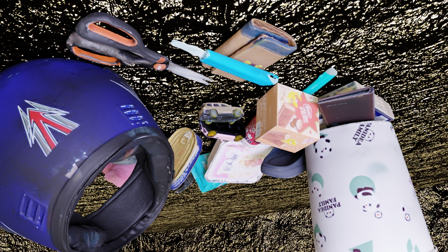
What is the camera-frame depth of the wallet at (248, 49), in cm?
47.1
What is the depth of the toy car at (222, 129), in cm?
69.7
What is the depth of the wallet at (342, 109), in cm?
61.0
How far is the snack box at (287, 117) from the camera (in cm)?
61.3
